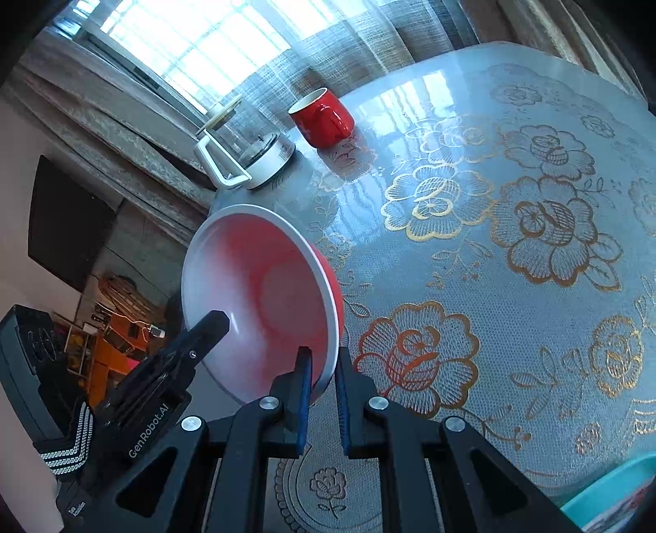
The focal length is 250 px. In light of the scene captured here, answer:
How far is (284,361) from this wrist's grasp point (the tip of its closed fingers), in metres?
0.037

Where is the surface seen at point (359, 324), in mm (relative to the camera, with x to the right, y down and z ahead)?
(30, 31, 201)

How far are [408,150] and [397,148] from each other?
0.022 meters

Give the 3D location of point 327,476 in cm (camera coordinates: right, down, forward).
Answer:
(0.4, 14.4, 15.1)

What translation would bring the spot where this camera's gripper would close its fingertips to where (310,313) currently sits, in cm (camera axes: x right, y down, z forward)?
(-0.8, -2.1, 1.9)

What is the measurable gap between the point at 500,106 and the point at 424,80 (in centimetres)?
21.4

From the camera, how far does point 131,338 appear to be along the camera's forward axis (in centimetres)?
160.3

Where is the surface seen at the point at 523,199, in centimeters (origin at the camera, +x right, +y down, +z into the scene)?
(17.6, -7.6, 15.8)

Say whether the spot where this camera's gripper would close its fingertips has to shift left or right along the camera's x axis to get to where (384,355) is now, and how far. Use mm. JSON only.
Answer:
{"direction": "right", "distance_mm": 45}

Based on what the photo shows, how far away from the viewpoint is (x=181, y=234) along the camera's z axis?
1.022 m

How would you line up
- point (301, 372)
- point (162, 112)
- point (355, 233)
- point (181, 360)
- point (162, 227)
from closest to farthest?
1. point (301, 372)
2. point (181, 360)
3. point (355, 233)
4. point (162, 112)
5. point (162, 227)

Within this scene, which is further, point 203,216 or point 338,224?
point 203,216

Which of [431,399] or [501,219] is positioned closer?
[431,399]

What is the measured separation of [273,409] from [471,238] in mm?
189

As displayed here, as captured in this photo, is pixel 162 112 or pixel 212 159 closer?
pixel 212 159

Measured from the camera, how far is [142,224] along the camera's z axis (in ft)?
3.419

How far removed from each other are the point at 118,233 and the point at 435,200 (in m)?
1.501

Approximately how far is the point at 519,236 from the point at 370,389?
0.555 ft

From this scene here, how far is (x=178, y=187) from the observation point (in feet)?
2.383

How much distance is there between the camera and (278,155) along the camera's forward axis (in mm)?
405

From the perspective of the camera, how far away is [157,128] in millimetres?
584

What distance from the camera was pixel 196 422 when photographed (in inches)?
2.52

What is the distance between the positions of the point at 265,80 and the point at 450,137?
719 millimetres

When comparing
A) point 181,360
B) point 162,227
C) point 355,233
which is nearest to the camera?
point 181,360

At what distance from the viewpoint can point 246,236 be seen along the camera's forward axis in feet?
0.459

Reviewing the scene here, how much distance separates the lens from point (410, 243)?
20.9cm

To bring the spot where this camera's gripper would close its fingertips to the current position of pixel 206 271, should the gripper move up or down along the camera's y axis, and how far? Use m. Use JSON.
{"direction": "up", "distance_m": 0.046}
